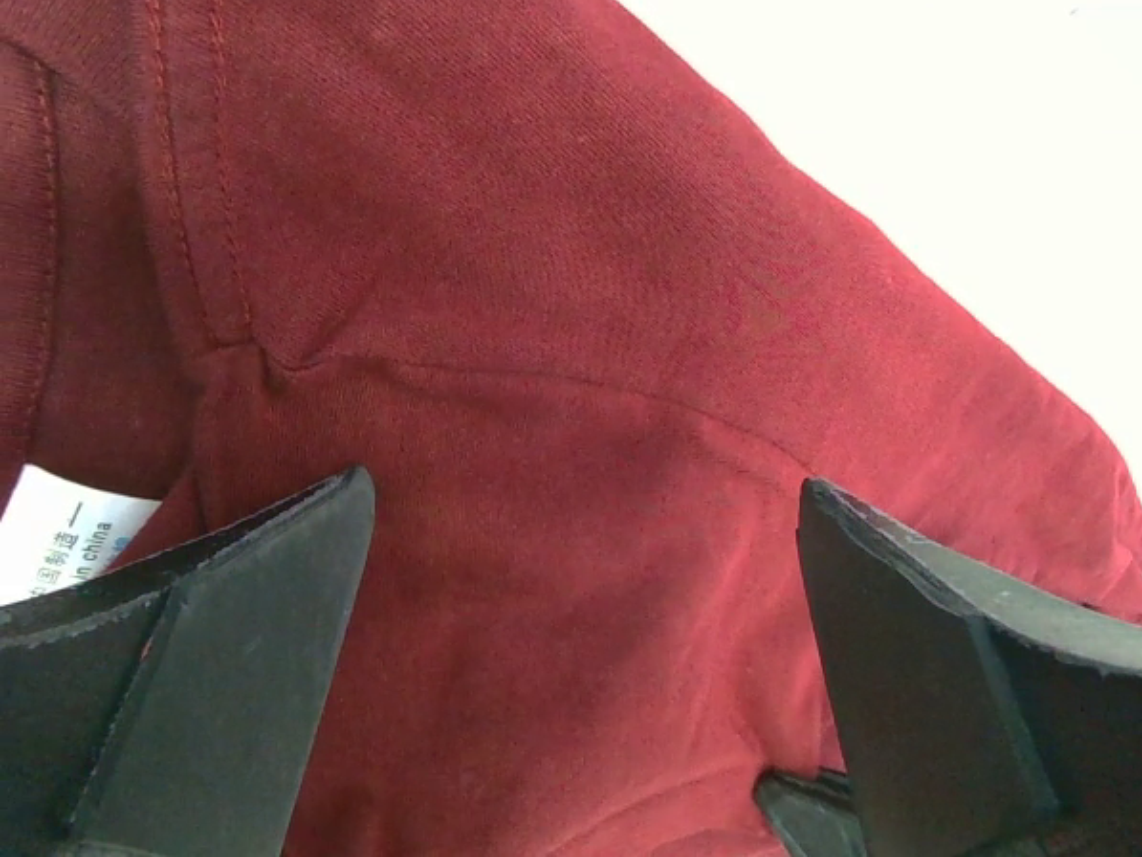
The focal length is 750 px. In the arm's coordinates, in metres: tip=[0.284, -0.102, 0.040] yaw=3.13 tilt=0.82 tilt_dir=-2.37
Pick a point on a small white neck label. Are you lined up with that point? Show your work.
Small white neck label: pixel (65, 530)
Where the gripper would land if lowered straight down: (523, 456)
Error right in the picture ≈ -0.083 m
Error up in the picture ≈ 0.004 m
Picture right, in the arm's axes = (cos(yaw), sin(yaw)) = (cos(3.13), sin(3.13)) = (-1.000, 0.012)
Picture up, in the arm's axes = (-sin(yaw), cos(yaw)) = (-0.012, -1.000)
Move = error right × picture right + error up × picture up = -0.083 × (-1.000, 0.012) + 0.004 × (-0.012, -1.000) = (0.083, -0.005) m
Goal = tip + move = (0.284, -0.102) + (0.083, -0.005) = (0.367, -0.107) m
Length of the move = √(0.083² + (-0.005)²) = 0.083 m
Lined up (within 0.02 m)? 0.083 ≥ 0.02, so no
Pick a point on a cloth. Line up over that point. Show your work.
Cloth: pixel (385, 205)
Where the gripper would land if lowered straight down: (523, 456)
Error right in the picture ≈ -0.026 m
Error up in the picture ≈ 0.055 m
Picture right, in the arm's axes = (cos(yaw), sin(yaw)) = (cos(3.13), sin(3.13)) = (-1.000, 0.012)
Picture up, in the arm's axes = (-sin(yaw), cos(yaw)) = (-0.012, -1.000)
Move = error right × picture right + error up × picture up = -0.026 × (-1.000, 0.012) + 0.055 × (-0.012, -1.000) = (0.025, -0.055) m
Goal = tip + move = (0.284, -0.102) + (0.025, -0.055) = (0.309, -0.157) m
Length of the move = √(0.025² + (-0.055)²) = 0.060 m
Already lined up (within 0.02 m)? 0.060 ≥ 0.02, so no
